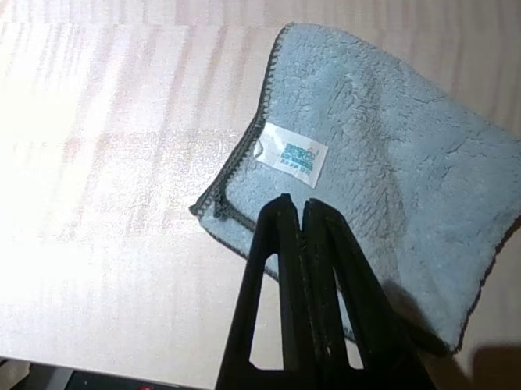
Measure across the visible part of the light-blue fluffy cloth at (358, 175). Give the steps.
True size: about 13.1 cm
Opposite edges: (252, 122), (497, 246)
Size in pixels = sqrt((497 - 252)^2 + (246 - 122)^2) = 275 px
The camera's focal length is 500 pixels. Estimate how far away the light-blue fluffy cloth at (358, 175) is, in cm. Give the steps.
Distance from the camera = focal length * true size / size in pixels = 500 * 13.1 / 275 = 23.8 cm
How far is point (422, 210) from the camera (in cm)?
23.8
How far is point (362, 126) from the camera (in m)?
0.239
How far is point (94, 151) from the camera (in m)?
0.298
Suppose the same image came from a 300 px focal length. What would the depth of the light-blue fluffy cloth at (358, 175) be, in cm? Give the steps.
Distance from the camera = focal length * true size / size in pixels = 300 * 13.1 / 275 = 14.3 cm
